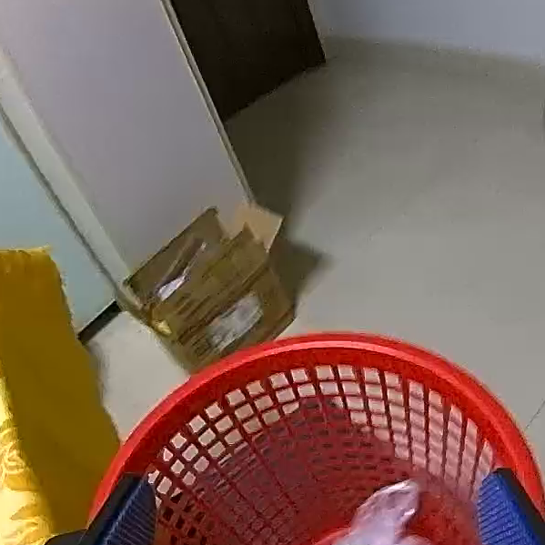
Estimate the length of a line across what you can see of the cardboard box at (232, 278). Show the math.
Actual size ≈ 30.4 cm
Edge pixels: (160, 340), (275, 243)
Size in the image = √((275 - 160)² + (340 - 243)²) = 150 px
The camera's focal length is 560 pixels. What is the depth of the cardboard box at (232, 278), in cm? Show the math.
Depth = focal length × actual size / size in the image = 560 × 30.4 / 150 = 113.5 cm
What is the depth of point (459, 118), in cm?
164.3
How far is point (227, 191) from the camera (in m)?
1.19
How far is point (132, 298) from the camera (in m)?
1.14
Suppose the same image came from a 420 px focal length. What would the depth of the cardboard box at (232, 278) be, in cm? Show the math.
Depth = focal length × actual size / size in the image = 420 × 30.4 / 150 = 85.1 cm
